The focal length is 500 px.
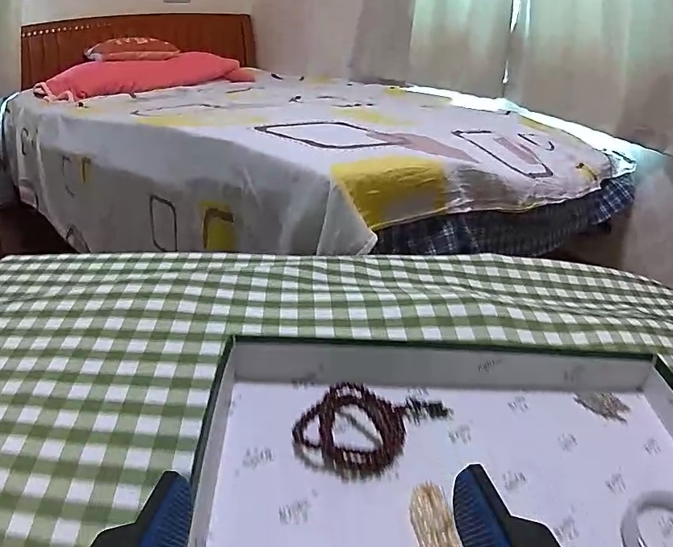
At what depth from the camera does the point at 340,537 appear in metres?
0.218

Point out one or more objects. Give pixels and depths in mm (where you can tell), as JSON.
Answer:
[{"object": "box", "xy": [205, 461], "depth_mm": 227}, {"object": "small sparkly brooch", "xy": [604, 406], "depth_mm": 326}, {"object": "dark red bead string", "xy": [346, 432]}]

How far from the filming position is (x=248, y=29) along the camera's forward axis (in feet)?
8.863

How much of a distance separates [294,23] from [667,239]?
2.124 m

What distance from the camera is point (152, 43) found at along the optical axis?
79.02 inches

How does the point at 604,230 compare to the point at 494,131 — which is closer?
the point at 494,131

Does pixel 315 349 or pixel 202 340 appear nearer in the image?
pixel 315 349

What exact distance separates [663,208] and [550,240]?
72.7 centimetres

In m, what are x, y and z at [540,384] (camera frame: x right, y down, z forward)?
(0.152, 0.078, 0.339)

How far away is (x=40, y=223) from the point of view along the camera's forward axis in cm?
193.2

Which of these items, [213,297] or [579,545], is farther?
[213,297]

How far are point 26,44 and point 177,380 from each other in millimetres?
2313

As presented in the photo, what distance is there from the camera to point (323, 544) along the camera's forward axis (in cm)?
21.4

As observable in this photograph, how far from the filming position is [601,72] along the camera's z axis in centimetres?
146.0

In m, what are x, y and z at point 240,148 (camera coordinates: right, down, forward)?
(-0.138, -0.184, 0.698)

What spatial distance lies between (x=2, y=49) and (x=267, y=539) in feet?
7.790

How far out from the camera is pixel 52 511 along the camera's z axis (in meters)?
0.210

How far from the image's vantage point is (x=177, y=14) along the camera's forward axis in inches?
92.61
